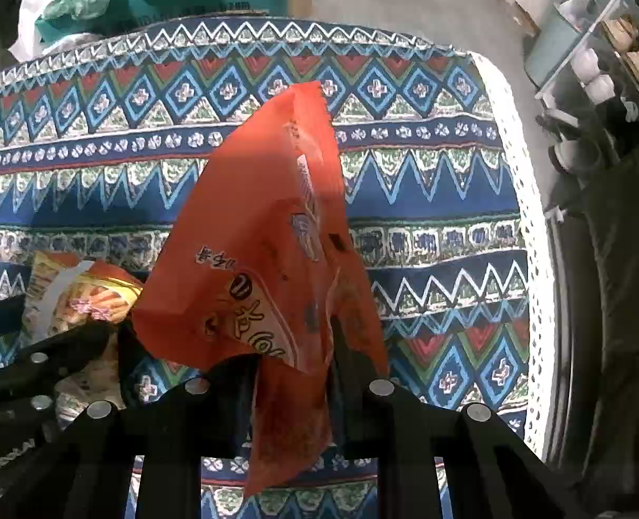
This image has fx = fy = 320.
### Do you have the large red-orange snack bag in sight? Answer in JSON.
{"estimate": true}

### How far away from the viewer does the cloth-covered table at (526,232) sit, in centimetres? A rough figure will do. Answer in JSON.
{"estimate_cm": 18}

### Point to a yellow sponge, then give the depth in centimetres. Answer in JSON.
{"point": null, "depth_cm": null}

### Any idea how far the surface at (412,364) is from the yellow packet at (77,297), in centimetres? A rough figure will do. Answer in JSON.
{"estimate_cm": 17}

